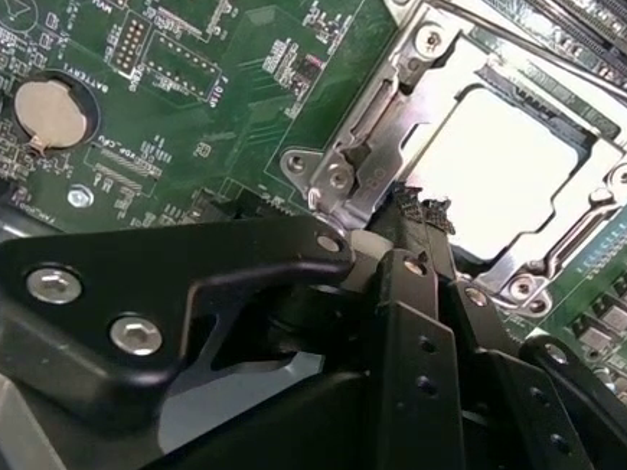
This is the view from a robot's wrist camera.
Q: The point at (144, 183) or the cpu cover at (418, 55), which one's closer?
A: cpu cover at (418, 55)
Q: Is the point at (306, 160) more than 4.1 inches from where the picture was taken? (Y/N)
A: Y
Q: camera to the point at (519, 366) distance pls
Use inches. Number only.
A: 3.8
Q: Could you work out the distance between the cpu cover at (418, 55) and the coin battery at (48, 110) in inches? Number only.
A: 4.1
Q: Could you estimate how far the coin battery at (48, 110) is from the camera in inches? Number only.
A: 6.6
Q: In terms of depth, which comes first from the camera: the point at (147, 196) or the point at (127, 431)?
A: point at (127, 431)
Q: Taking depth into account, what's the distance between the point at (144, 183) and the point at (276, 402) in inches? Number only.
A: 4.8
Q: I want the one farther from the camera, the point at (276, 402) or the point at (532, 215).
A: point at (532, 215)
